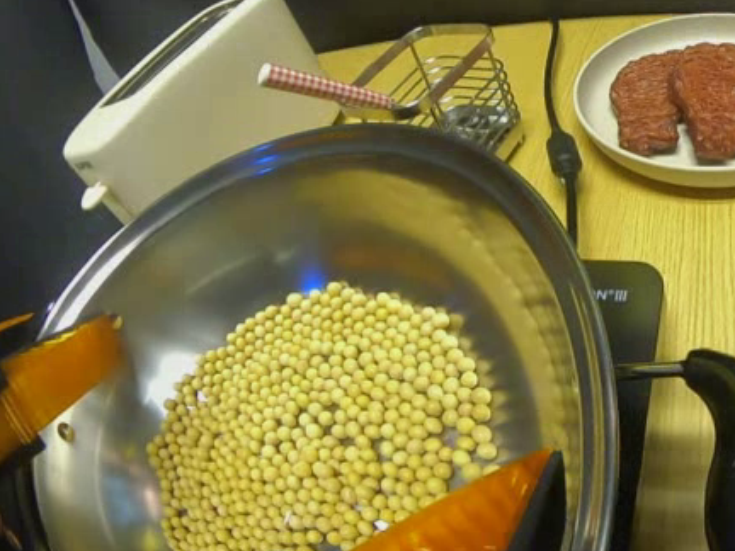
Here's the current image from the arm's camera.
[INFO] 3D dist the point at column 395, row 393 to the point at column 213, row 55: 34.9 centimetres
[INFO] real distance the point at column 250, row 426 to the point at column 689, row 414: 20.3 centimetres
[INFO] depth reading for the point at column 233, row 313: 27.2 centimetres
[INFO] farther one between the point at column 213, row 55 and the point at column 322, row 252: the point at column 213, row 55
